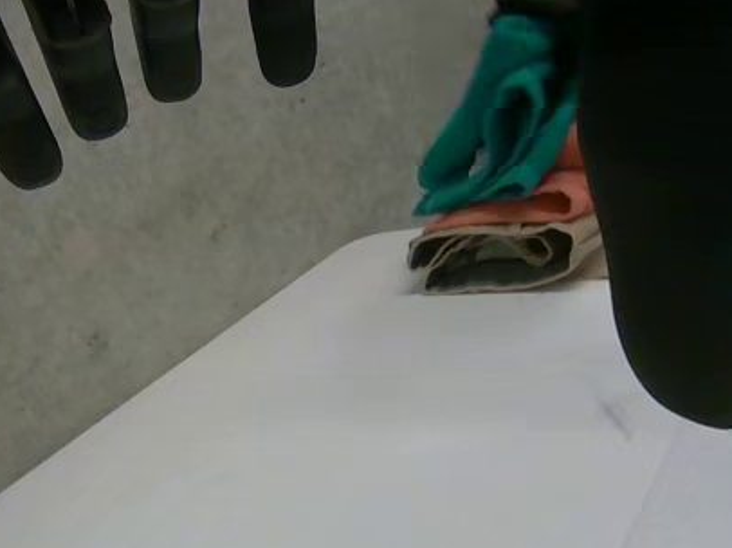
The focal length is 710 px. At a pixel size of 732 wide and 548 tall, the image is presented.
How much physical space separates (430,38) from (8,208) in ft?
2.653

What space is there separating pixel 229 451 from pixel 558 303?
0.293 metres

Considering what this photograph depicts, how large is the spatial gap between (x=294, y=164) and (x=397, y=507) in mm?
633

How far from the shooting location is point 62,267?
692 mm

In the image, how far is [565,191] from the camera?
60.5cm

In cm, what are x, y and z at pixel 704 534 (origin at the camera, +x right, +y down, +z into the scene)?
(15.3, 11.9, 32.9)

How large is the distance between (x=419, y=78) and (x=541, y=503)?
3.086 feet

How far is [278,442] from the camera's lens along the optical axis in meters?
0.532

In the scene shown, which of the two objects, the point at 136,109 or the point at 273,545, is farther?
the point at 136,109

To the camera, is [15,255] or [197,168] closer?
[15,255]

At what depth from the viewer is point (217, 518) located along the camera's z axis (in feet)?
1.504

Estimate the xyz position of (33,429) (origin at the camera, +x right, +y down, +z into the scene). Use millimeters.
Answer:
(-325, 152, 655)

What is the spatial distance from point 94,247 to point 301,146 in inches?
13.98

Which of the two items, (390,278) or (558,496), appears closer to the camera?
(558,496)

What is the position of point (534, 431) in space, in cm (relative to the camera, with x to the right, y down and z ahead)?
(10.3, 9.8, 44.3)

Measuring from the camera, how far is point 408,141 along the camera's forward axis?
3.854 feet

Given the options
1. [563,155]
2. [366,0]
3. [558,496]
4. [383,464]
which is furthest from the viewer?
[366,0]

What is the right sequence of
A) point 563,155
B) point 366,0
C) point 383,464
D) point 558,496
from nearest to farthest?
point 558,496 < point 383,464 < point 563,155 < point 366,0

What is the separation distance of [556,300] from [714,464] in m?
0.251

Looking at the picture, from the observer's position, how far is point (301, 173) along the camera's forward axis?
977 mm

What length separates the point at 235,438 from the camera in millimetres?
562

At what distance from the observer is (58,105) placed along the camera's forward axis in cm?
69.5

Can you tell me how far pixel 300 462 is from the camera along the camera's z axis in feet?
1.616
